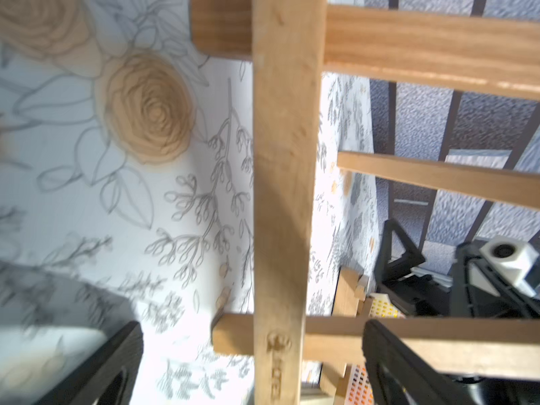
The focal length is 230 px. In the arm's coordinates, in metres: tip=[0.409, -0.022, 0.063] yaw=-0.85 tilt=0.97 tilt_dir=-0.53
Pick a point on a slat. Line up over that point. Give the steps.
Slat: pixel (508, 58)
Spot straight below the gripper: (186, 294)
Error right in the picture: about 0.050 m
Error up in the picture: about 0.097 m
Picture right, in the arm's axes = (cos(yaw), sin(yaw)) = (cos(-0.85), sin(-0.85)) = (0.660, -0.751)
Picture up, in the arm's axes = (-sin(yaw), cos(yaw)) = (0.751, 0.660)
Move = error right * picture right + error up * picture up = 0.050 * (0.660, -0.751) + 0.097 * (0.751, 0.660) = (0.106, 0.026) m
New position = tip + move = (0.409, -0.022) + (0.106, 0.026) = (0.515, 0.004) m
Distance to move = sqrt(0.106^2 + 0.026^2) = 0.109 m
Lined up to begin with (within 0.02 m)? 0.109 >= 0.02, so no
